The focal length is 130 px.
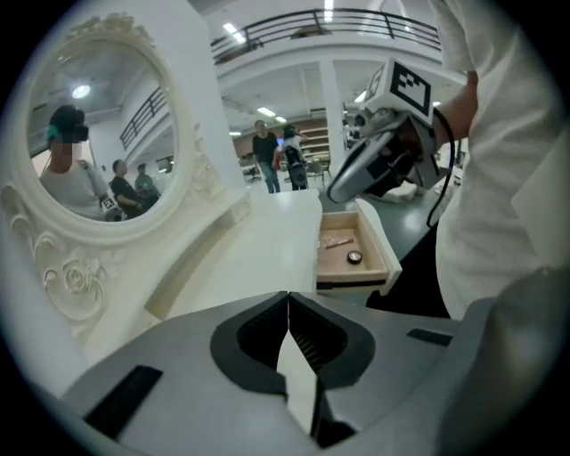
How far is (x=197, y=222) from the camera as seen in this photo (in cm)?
36.1

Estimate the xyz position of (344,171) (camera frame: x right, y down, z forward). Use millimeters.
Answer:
(74, -70, 161)

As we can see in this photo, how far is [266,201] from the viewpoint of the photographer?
622 mm

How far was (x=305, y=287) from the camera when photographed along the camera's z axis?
0.24 m

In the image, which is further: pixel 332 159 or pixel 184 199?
pixel 332 159

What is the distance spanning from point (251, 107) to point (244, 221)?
452.2 centimetres

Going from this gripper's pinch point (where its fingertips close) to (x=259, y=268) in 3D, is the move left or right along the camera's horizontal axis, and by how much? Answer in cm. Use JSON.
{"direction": "left", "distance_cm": 7.2}

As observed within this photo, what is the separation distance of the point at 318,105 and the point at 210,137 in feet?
16.23

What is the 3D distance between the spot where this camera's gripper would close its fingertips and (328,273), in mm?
235

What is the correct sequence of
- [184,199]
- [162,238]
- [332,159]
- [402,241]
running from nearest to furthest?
[162,238], [184,199], [402,241], [332,159]

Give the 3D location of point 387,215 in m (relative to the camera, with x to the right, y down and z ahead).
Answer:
(1.496, -0.145, 1.731)

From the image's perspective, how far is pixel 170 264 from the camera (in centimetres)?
22.5

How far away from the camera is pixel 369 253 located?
384 millimetres

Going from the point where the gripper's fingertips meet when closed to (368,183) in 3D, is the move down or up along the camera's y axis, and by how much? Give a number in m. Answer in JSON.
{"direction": "up", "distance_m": 0.100}

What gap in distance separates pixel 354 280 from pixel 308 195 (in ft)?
1.32

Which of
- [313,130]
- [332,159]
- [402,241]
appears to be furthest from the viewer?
[313,130]

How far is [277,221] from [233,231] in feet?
0.52

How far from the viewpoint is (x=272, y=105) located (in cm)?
331.2

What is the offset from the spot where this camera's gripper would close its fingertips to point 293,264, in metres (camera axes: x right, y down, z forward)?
(0.005, 0.034, 0.180)

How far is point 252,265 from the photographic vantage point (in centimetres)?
30.6

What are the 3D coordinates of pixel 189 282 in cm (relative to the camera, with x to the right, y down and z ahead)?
(-25.1, 14.9, 28.4)

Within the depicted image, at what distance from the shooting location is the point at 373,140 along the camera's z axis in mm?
130

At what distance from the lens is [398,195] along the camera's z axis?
1.72 meters

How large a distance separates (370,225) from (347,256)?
125 mm

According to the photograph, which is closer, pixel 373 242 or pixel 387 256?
pixel 387 256

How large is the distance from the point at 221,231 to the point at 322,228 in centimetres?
42.6

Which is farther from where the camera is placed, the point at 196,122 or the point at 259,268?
the point at 196,122
